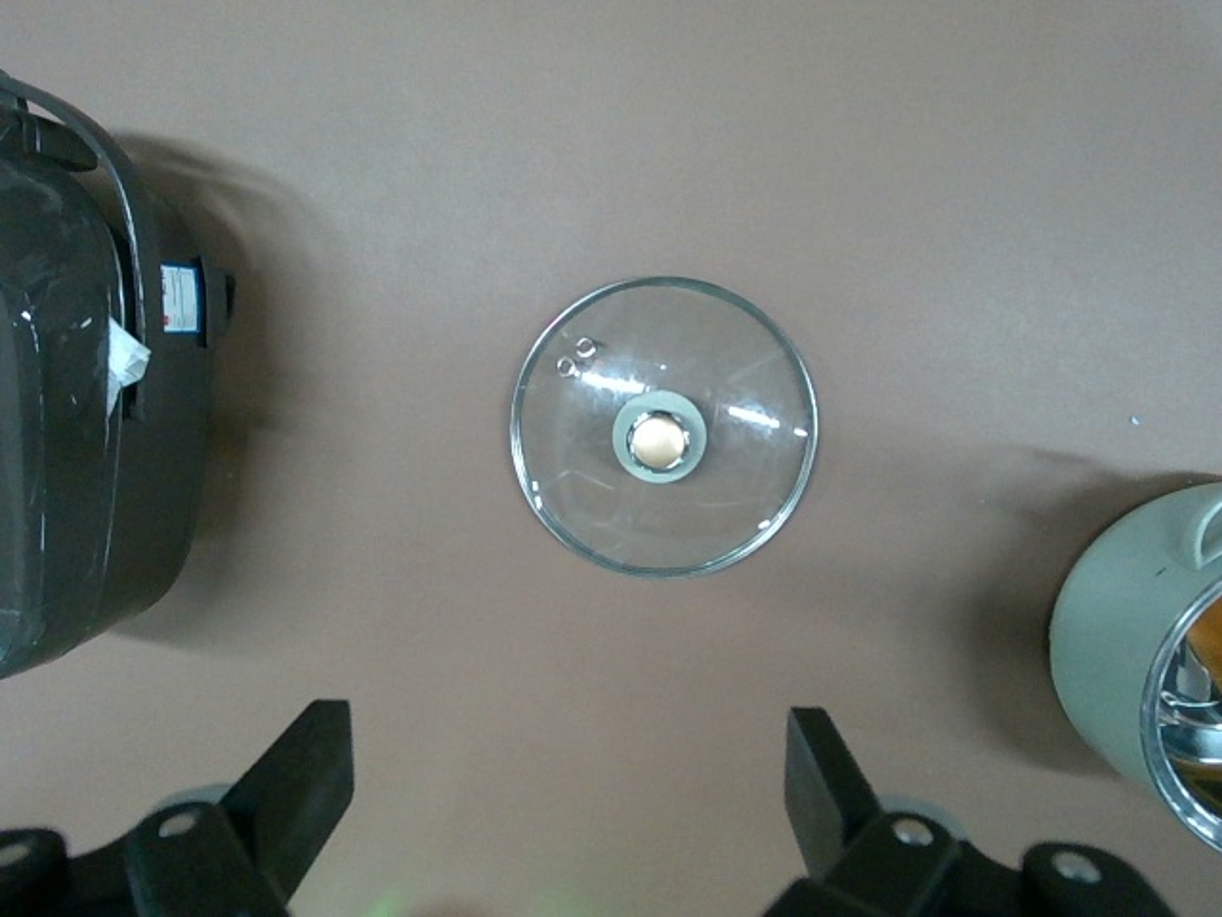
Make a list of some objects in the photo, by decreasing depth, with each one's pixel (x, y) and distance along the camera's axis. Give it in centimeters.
1. glass pot lid: [663, 426]; 53.2 cm
2. light green pot: [1125, 675]; 48.3 cm

